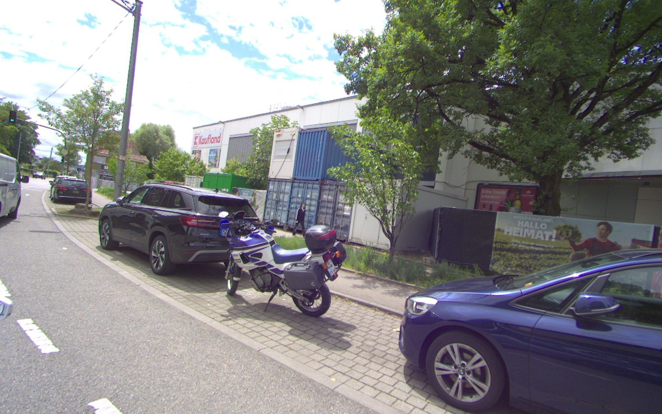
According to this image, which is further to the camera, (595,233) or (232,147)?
(232,147)

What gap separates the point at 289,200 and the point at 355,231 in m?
5.37

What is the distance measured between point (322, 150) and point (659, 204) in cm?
1710

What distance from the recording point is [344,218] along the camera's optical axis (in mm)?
15809

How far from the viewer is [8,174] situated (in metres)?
9.21

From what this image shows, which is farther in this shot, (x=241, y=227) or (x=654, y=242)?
(x=654, y=242)

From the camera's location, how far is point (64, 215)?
13.6 meters

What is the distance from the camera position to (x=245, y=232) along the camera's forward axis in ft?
16.7

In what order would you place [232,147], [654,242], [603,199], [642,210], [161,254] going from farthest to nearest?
1. [232,147]
2. [603,199]
3. [642,210]
4. [654,242]
5. [161,254]

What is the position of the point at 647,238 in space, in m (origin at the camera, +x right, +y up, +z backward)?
(7.35, -0.51, -7.95)

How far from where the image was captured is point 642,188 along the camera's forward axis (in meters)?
17.5

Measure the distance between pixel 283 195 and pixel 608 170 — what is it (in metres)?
17.9

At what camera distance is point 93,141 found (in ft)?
51.3

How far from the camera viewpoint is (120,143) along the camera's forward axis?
613 inches

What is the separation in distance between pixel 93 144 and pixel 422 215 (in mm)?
15064

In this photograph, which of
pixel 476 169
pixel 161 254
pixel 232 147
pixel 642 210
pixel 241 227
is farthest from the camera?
pixel 232 147

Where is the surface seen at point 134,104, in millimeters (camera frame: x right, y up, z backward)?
(-9385, 5117, -16126)

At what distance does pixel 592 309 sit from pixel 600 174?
64.6 ft

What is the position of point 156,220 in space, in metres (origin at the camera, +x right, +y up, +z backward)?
(-3.40, -0.08, -6.58)

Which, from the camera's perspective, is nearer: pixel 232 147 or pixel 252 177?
pixel 252 177

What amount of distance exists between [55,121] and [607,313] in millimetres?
18475

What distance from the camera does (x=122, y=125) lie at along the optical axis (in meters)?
14.1

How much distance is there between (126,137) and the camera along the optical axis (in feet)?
46.7
